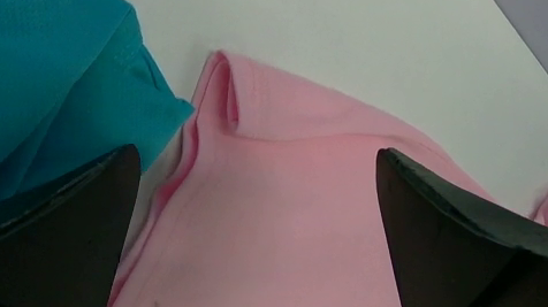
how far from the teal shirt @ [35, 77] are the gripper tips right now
7.4 centimetres
